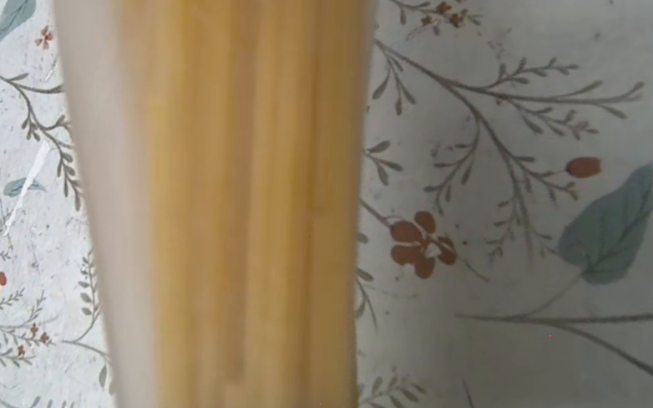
The depth of pixel <402, 262> is 18 cm.
The depth of pixel <395, 311> is 18 cm.
The depth of pixel <505, 226> is 17 cm.
